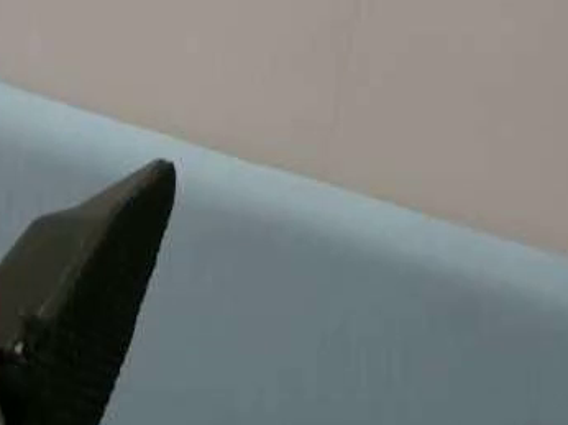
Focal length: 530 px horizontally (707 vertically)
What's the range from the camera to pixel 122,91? 75.0 cm
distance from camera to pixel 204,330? 65.6 cm
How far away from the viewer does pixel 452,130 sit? 71.7 cm
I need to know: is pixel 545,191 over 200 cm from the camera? nope
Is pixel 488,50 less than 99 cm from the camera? yep
